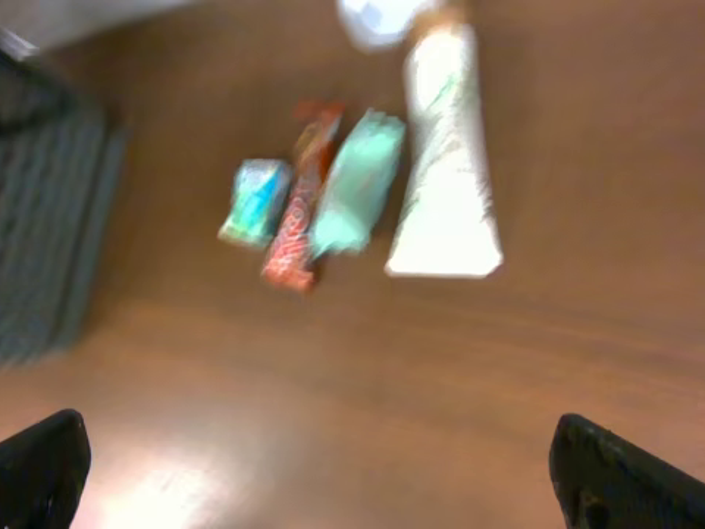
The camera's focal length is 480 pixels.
Prompt: How far off is the spot at [295, 282] from whoever took this picture?
Response: 17.6 inches, roughly.

Prompt: Camera-to-spot at [132, 83] range?
Response: Its depth is about 26.4 inches.

Prompt: Report the point-to-point distance between the spot at [624, 492] and the spot at [642, 47].
Response: About 14.7 inches apart.

Prompt: Which object lies further away from the lens, the spot at [666, 388] or the spot at [209, 288]?
Response: I'd go with the spot at [209, 288].

Prompt: How far are the spot at [295, 282] and the spot at [209, 288] from each other?
Response: Around 4.6 inches.

Prompt: The spot at [666, 388] and the spot at [293, 469]: distance?
Response: 11.1 inches

